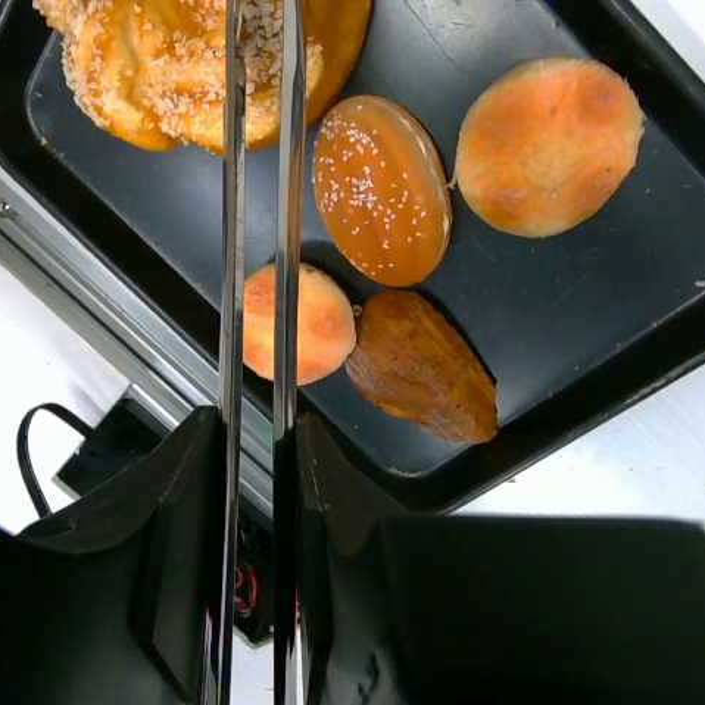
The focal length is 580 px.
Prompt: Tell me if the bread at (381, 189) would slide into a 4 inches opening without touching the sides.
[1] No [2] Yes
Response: [2] Yes

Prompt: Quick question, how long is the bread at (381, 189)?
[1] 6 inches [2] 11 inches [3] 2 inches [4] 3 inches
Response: [4] 3 inches

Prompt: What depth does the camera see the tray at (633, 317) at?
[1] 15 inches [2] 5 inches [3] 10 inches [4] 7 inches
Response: [3] 10 inches

